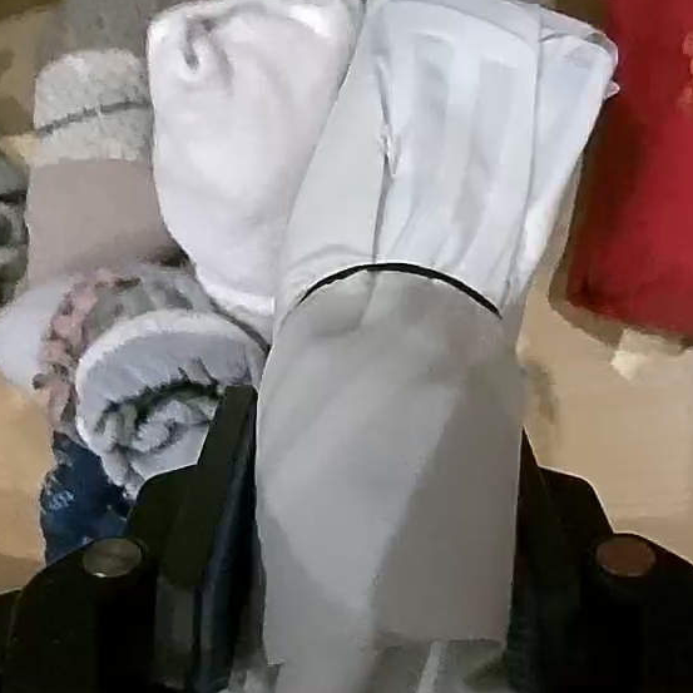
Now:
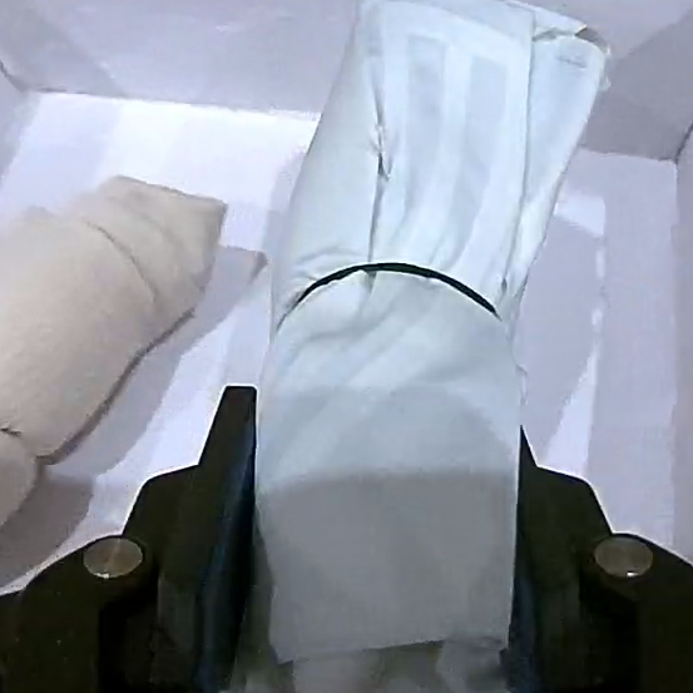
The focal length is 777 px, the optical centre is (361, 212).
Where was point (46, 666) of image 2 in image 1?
on the gripper
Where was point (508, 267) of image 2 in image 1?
moved
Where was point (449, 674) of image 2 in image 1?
moved
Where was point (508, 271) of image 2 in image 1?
moved
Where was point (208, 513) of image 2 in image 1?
on the gripper
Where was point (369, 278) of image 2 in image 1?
moved
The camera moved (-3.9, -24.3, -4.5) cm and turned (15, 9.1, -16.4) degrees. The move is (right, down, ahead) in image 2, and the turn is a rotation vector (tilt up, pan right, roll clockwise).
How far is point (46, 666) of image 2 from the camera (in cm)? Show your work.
In image 1: it moves with the camera, so can't triangulate
Depth by eye ≈ 6.0 cm
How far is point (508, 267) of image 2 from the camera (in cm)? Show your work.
In image 1: it moved, so can't triangulate
Depth by eye ≈ 11.4 cm
